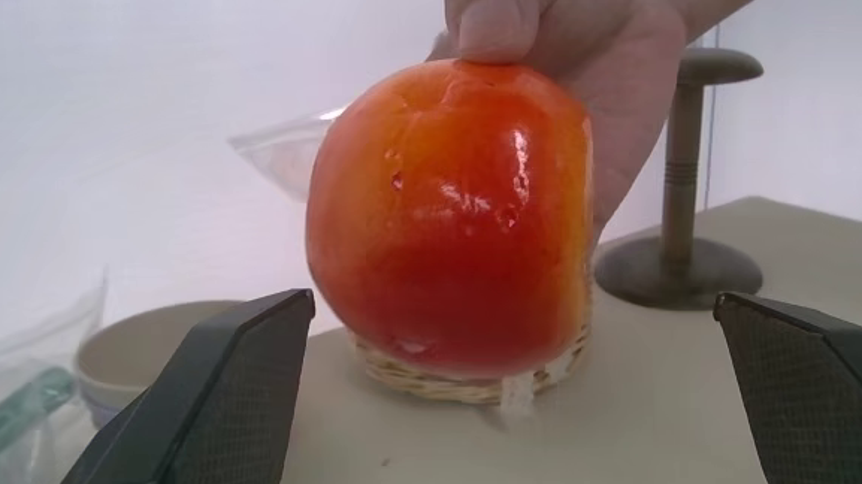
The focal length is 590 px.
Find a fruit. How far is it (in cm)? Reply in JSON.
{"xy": [448, 217], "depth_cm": 10.0}
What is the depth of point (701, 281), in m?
0.578
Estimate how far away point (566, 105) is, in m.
0.114
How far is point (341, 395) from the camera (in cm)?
44.3
